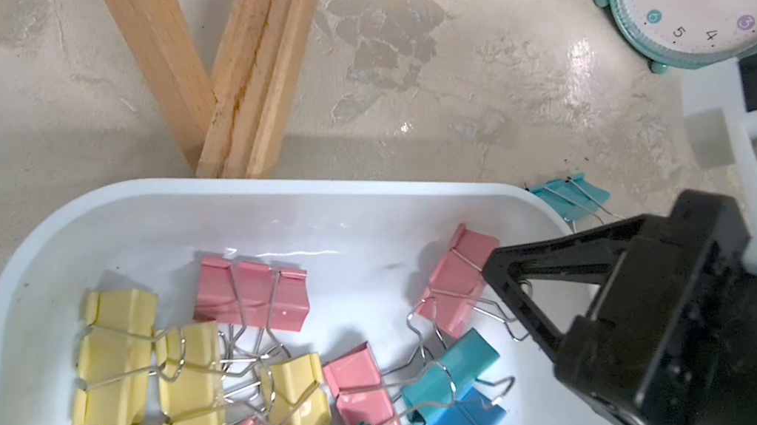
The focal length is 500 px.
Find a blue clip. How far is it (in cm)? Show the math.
Position in the image: (466, 360)
Endpoints: (411, 412), (487, 344)
Size in pixels = √((487 − 411)² + (412 − 344)²) = 102 px
True size ≈ 5.2 cm
Depth = focal length × true size ÷ size in pixels = 500 × 5.2 ÷ 102 = 25.5 cm
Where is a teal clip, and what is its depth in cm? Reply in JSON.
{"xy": [570, 194], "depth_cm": 32.9}
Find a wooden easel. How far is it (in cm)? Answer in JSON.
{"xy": [224, 113], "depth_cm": 21.0}
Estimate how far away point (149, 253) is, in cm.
22.4
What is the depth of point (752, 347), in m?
0.14
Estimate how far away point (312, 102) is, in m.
0.28
